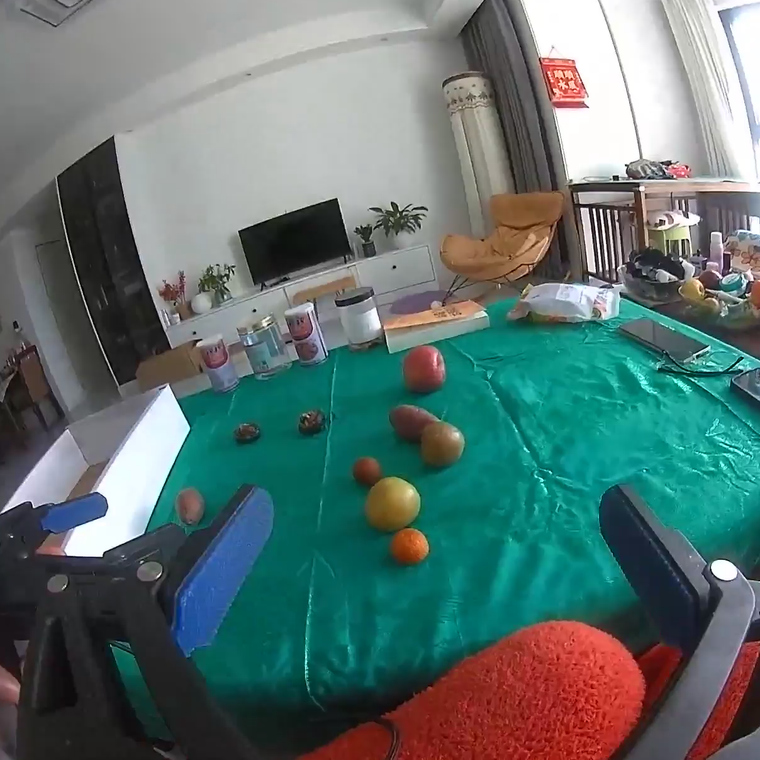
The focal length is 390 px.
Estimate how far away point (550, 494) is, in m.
0.34
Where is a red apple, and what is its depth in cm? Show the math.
Position in the image: (422, 363)
Endpoints: (424, 345), (424, 392)
Size in pixels = 392 − 345 = 47 px
Real size ≈ 6.7 cm
Depth = focal length × real size ÷ size in pixels = 390 × 6.7 ÷ 47 = 55.6 cm
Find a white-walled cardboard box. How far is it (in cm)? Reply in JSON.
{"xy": [121, 452], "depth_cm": 39.2}
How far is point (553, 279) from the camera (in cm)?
265.5
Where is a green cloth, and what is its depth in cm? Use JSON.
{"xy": [562, 414], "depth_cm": 45.0}
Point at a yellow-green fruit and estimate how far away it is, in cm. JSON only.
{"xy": [391, 502], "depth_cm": 33.0}
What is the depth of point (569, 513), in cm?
31.5
